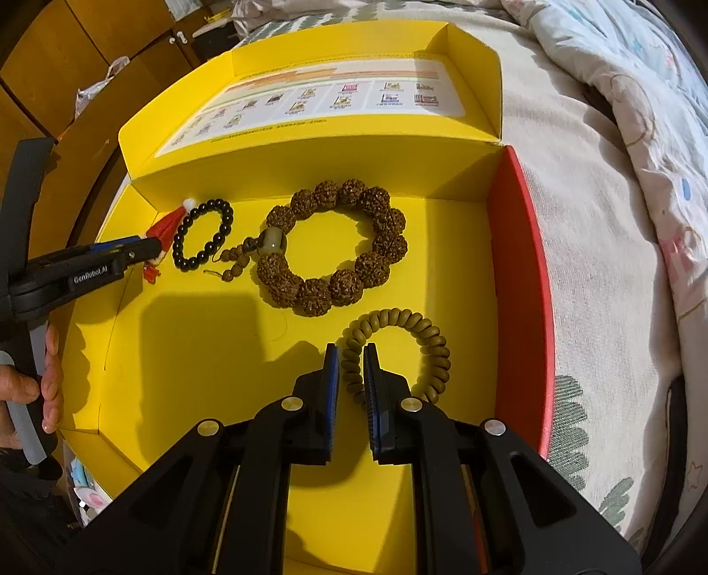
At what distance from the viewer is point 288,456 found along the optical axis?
6.4 cm

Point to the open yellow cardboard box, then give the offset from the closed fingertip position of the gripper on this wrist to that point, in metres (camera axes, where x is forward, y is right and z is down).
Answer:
(186, 354), offset (0.033, -0.115, 0.013)

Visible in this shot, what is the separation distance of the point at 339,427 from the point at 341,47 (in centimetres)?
41.1

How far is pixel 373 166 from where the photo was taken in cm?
16.4

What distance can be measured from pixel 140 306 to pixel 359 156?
220mm

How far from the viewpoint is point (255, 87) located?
244mm

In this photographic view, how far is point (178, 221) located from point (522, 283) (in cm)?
26.5

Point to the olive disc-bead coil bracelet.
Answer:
[398,350]

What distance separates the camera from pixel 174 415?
0.146m

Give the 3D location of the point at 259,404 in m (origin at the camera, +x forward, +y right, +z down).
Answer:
(0.140, -0.052, 0.069)

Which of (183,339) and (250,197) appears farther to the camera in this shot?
(250,197)

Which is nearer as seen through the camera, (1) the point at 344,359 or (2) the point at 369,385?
(2) the point at 369,385

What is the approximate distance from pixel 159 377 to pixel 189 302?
0.209 ft

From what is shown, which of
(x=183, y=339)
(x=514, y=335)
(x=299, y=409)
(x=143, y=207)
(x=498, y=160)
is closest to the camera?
(x=299, y=409)

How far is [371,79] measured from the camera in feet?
0.643

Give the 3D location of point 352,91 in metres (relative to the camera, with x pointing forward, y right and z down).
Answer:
(0.183, 0.002, -0.156)

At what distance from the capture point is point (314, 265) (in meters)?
0.171

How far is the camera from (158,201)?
0.732 ft

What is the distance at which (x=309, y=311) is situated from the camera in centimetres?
14.5
